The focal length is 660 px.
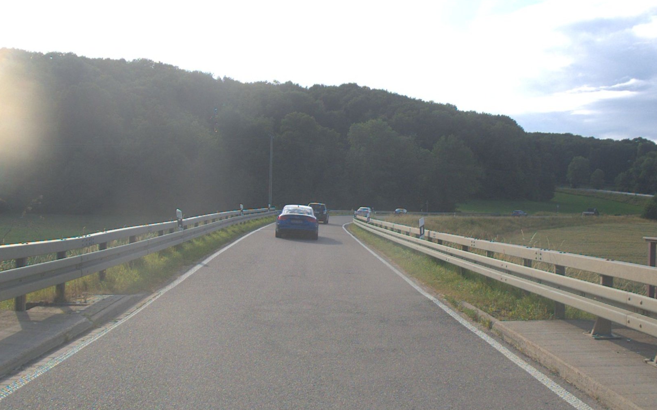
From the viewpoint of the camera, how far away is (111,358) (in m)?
6.09

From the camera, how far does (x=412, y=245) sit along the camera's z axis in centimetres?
1980

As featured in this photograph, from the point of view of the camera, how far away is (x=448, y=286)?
11955mm

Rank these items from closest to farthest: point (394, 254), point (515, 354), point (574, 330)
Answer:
point (515, 354), point (574, 330), point (394, 254)

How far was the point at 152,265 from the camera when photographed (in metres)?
13.1

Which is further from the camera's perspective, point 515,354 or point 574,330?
point 574,330

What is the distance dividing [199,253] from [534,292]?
33.5 feet

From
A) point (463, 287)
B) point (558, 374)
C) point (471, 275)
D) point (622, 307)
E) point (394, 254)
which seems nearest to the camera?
point (558, 374)

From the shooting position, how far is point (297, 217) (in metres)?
26.6

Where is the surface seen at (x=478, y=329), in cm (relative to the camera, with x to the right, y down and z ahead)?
(183, 145, 798)

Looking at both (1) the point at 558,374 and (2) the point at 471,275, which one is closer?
(1) the point at 558,374

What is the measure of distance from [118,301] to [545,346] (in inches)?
227

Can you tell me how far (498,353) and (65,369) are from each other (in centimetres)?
419

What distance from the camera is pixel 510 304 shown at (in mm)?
9786

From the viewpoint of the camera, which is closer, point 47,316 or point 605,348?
point 605,348

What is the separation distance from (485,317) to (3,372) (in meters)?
5.85

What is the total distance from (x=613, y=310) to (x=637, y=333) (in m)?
0.77

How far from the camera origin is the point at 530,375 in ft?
19.2

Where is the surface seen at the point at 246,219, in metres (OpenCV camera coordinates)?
(-4.66, 0.80, 37.17)

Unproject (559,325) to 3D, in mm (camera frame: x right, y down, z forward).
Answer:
(2630, 1305, 7483)

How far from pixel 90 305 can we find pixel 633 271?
6.71 m

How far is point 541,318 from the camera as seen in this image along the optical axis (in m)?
7.98

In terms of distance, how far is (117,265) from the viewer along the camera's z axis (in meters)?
12.5
